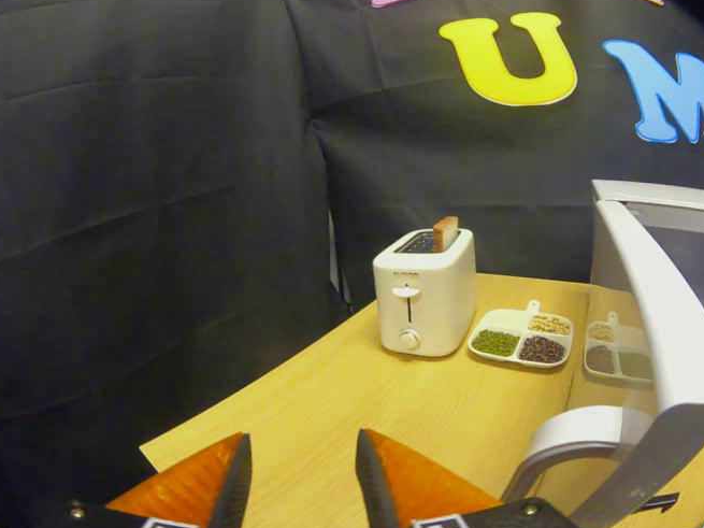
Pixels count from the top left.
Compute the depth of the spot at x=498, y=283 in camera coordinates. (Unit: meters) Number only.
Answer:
0.717
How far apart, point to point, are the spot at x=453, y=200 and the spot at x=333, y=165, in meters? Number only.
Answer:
0.390
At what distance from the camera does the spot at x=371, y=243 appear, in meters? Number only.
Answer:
1.045
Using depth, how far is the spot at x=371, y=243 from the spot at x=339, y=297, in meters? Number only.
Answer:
0.217
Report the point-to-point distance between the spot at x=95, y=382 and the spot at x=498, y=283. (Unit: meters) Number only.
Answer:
0.881
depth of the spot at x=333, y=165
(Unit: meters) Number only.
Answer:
1.040
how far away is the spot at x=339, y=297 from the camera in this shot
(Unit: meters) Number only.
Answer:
1.092
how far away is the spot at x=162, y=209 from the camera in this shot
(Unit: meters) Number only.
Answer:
0.660
